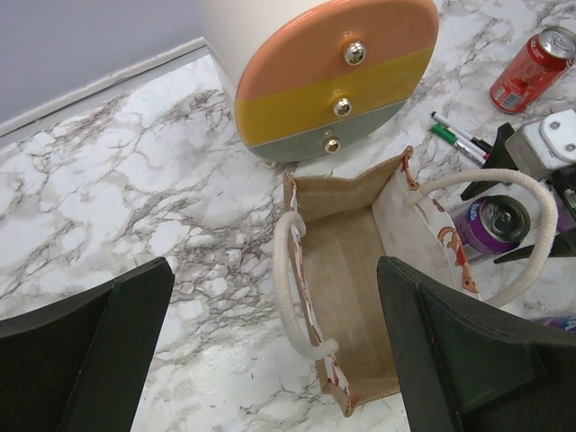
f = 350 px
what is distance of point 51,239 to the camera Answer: Somewhere near 18 inches.
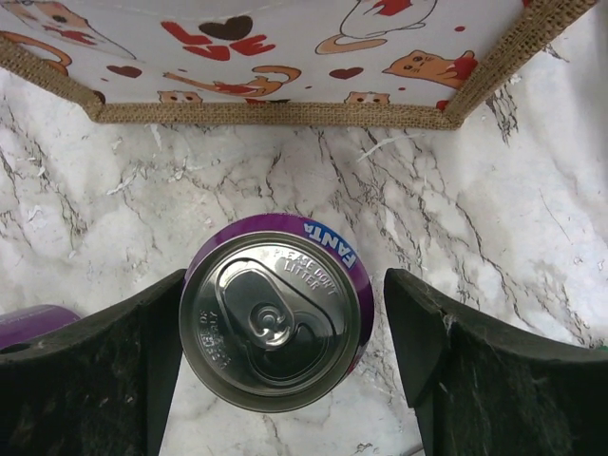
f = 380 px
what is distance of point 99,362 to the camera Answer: Somewhere near 3 inches.
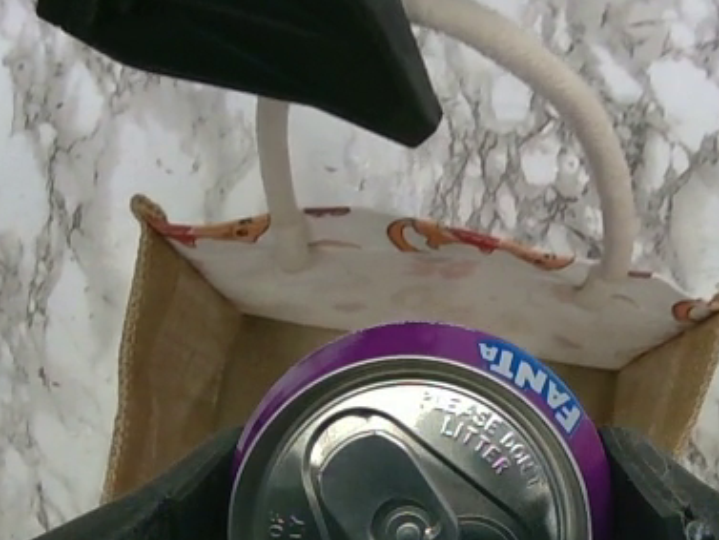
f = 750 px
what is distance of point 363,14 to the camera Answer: Somewhere near 6 inches.
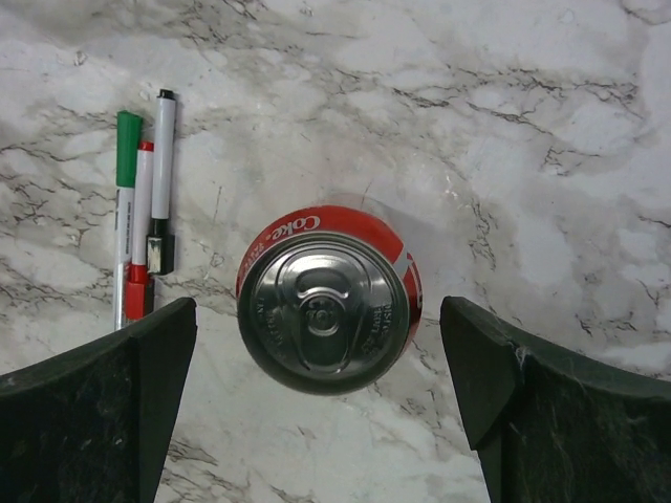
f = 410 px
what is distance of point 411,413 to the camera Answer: Somewhere near 10 inches.
